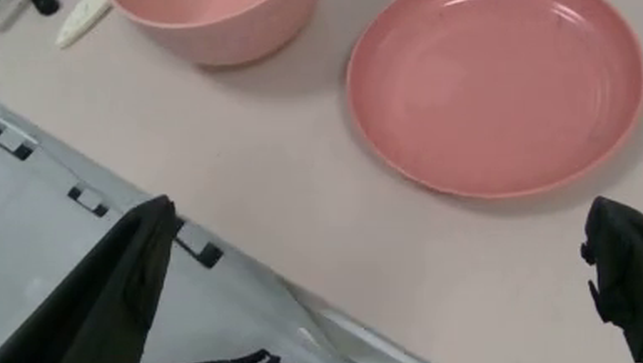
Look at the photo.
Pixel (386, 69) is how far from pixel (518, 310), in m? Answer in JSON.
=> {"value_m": 0.174}
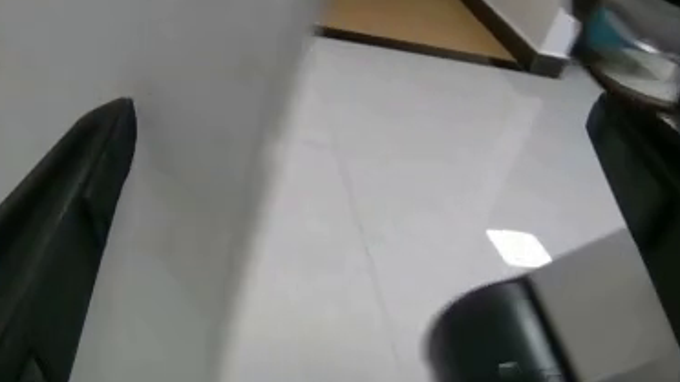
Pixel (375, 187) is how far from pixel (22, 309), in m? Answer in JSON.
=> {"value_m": 1.269}
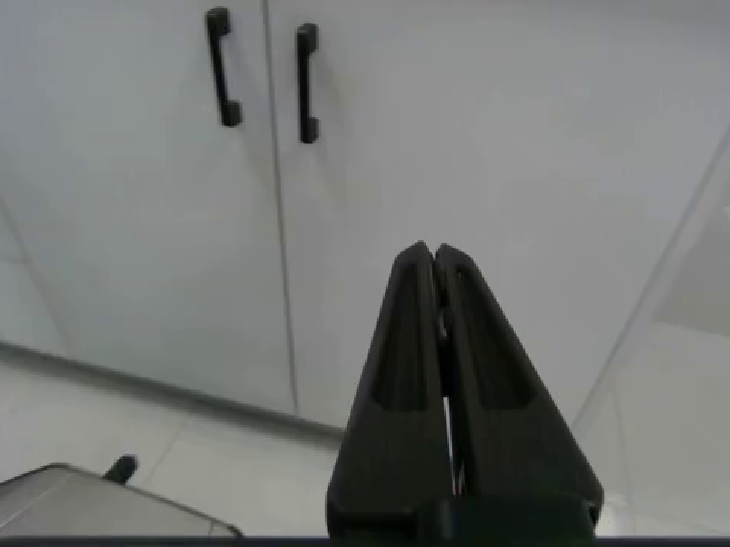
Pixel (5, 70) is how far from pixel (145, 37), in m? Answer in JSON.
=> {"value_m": 0.182}
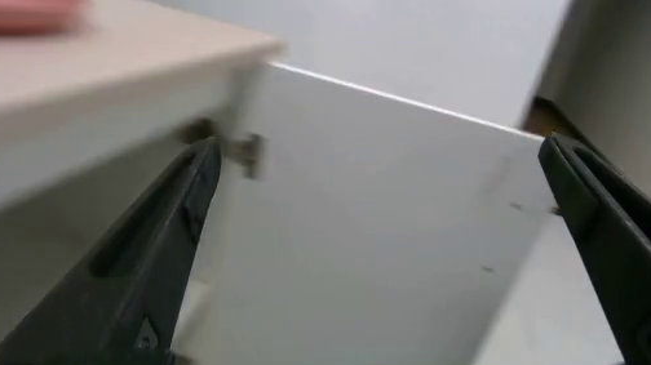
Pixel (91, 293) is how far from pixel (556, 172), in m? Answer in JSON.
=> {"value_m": 0.116}
